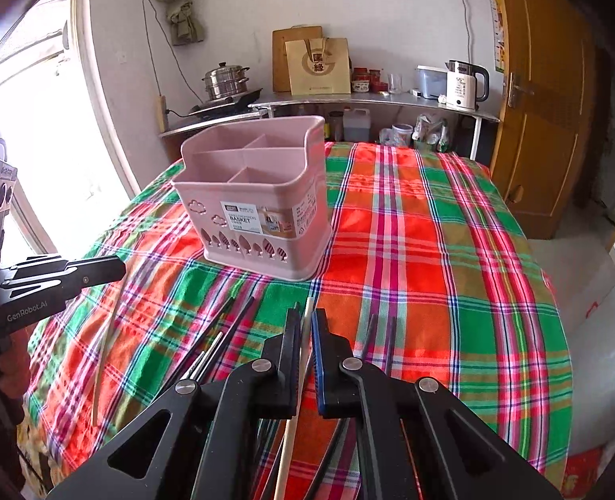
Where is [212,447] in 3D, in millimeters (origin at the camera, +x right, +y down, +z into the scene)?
(-22, 46, 40)

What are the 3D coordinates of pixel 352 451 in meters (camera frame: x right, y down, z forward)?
(0.033, 0.143, 0.129)

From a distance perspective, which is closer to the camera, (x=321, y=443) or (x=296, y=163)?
(x=321, y=443)

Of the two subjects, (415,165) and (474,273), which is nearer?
(474,273)

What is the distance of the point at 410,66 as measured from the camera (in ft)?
3.392

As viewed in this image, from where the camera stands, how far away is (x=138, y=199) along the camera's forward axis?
1.474ft

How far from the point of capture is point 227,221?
22.8 centimetres

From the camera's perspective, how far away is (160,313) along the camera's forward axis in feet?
0.760

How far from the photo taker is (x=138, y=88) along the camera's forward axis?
90.7 cm

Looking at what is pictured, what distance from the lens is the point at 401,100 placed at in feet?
3.044

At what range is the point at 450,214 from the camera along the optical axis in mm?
299

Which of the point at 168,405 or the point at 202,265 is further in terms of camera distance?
the point at 202,265

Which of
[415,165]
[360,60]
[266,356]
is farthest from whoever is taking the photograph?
[360,60]

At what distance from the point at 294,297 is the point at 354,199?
0.183m

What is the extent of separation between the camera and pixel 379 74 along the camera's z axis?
43.79 inches

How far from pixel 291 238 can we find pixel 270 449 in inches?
6.97

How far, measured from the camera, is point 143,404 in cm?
15.5

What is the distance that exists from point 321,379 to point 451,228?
0.285 m

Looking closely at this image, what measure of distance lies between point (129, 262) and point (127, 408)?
22.4cm

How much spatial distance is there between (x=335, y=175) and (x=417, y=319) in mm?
282

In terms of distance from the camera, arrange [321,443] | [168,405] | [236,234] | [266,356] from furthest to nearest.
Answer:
[236,234]
[321,443]
[266,356]
[168,405]

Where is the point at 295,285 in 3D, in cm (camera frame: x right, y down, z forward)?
(-1.2, 3.5, 24.2)

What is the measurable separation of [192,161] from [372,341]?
26.1cm
